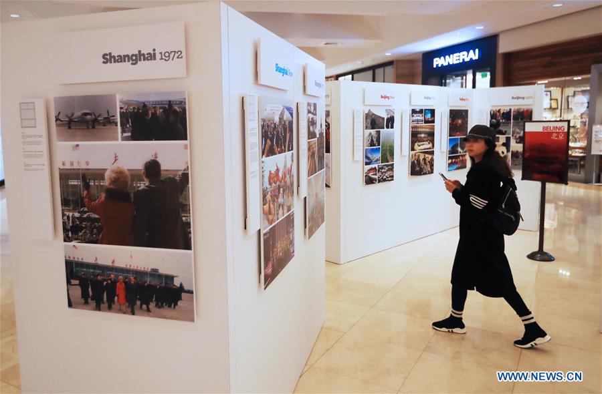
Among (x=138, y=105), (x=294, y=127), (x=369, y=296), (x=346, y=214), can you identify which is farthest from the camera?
(x=346, y=214)

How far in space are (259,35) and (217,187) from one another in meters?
0.96

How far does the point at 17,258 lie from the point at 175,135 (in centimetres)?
132

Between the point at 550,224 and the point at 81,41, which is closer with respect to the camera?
the point at 81,41

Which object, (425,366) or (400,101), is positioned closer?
(425,366)

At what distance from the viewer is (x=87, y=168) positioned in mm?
2406

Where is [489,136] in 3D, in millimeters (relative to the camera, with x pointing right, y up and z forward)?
(1655, 530, 4125)

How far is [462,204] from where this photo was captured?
426cm

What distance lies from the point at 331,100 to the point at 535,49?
9215 mm

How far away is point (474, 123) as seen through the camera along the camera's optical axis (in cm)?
920

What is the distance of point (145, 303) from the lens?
2.43 metres

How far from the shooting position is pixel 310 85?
3738 mm

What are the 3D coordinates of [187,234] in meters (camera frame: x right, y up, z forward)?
(-0.56, -0.18, 2.32)

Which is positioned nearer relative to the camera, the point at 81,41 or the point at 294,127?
the point at 81,41

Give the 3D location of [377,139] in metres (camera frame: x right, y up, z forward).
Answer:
(1.17, 0.87, 7.17)

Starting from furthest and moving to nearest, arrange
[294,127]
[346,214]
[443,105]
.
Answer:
[443,105] > [346,214] > [294,127]

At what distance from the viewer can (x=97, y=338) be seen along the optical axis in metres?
2.61

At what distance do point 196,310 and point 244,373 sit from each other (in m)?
0.48

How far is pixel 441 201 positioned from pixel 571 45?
288 inches

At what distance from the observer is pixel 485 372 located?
12.7 feet

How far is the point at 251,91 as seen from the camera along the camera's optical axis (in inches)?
101

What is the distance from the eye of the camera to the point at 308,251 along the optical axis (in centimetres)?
399

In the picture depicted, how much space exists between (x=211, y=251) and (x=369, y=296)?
3.57 m
